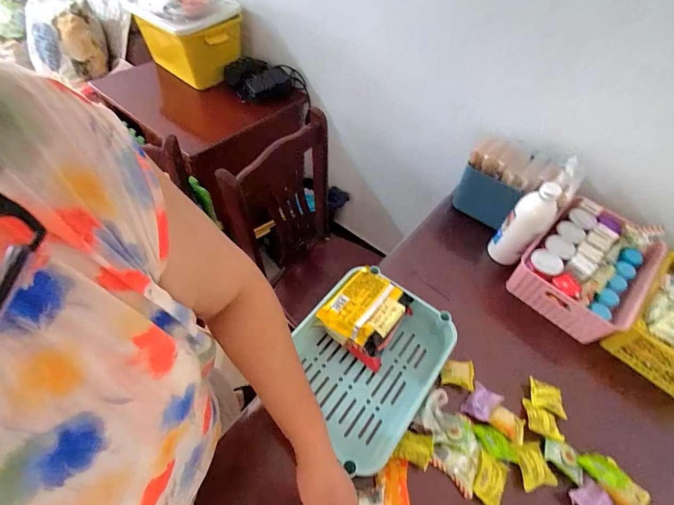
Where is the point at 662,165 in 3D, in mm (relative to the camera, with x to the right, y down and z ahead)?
(761, -203, 796)

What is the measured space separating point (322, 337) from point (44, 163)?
60.1 centimetres

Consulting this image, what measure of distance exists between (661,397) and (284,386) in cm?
80.7

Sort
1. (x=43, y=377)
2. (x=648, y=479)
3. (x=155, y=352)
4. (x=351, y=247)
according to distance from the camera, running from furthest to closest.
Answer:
1. (x=351, y=247)
2. (x=648, y=479)
3. (x=155, y=352)
4. (x=43, y=377)

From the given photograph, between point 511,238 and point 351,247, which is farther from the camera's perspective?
point 351,247

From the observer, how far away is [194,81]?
132.5 centimetres

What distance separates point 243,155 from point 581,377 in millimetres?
1225

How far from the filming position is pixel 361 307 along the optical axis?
697mm

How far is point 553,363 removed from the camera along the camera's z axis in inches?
32.35

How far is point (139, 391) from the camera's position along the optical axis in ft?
0.828

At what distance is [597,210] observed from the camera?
0.831 m

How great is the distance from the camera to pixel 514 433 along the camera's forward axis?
2.055ft

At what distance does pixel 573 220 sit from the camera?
818 millimetres

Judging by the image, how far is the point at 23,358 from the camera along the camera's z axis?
0.192 m

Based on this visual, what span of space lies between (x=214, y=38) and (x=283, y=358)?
1.270 metres

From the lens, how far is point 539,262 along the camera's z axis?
2.484 feet

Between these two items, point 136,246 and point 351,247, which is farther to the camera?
point 351,247

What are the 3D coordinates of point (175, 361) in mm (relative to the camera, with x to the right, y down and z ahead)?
(-135, 91, 284)

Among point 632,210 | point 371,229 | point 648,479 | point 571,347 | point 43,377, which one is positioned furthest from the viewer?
point 371,229

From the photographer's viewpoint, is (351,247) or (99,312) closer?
(99,312)

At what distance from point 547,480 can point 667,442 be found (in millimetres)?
311

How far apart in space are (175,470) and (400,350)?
50.4 cm

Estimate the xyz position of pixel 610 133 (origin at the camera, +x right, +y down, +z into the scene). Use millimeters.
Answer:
(631, -274, 784)
